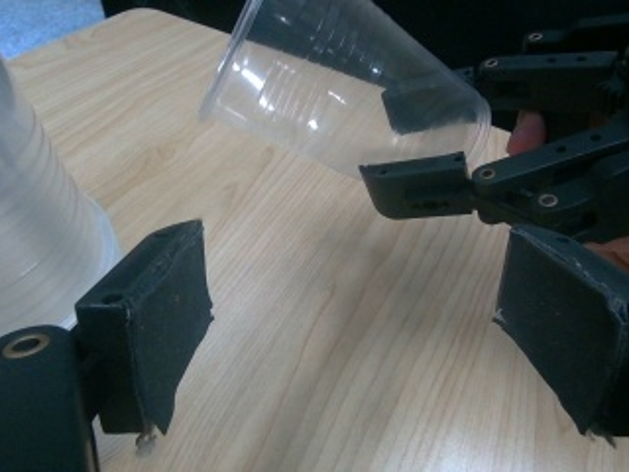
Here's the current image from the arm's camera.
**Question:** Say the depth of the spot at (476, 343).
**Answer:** approx. 8.8 in

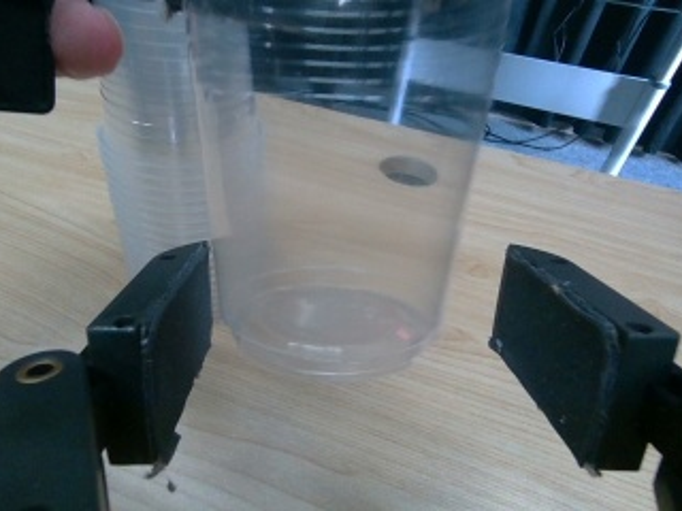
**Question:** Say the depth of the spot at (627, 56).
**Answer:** approx. 69.3 in

